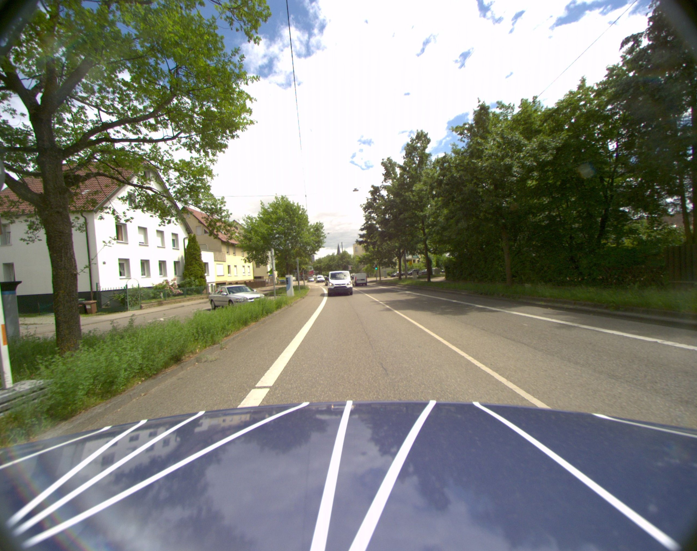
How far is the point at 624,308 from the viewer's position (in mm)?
7128

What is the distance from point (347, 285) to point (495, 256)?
12060 mm

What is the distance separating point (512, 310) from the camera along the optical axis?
9.71 m

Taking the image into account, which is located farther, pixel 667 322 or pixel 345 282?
pixel 345 282

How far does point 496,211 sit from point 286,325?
1070cm

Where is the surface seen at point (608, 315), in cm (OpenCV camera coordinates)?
(790, 123, 742)

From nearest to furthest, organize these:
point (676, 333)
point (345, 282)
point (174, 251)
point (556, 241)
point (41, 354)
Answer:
point (41, 354), point (676, 333), point (556, 241), point (345, 282), point (174, 251)

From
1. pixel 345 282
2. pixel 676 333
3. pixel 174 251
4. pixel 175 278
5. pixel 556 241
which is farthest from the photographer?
pixel 174 251

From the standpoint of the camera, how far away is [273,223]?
27.0 metres

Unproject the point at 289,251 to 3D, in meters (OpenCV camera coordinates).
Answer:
(-6.04, -2.44, 25.25)

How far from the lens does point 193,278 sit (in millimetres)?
25769

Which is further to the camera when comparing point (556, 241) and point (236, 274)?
point (236, 274)

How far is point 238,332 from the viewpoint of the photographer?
7.01m

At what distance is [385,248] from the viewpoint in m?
36.9

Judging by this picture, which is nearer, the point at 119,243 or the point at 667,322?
the point at 667,322

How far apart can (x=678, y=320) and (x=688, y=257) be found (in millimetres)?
4799

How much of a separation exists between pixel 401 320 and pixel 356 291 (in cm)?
1590

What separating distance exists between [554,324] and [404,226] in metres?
16.2

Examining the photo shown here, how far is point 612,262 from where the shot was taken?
1082 centimetres

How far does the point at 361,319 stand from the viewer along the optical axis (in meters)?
9.39

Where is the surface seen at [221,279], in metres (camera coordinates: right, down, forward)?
(-17.20, 0.56, 33.53)

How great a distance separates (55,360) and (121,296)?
17044 mm

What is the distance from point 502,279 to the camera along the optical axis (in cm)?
1868
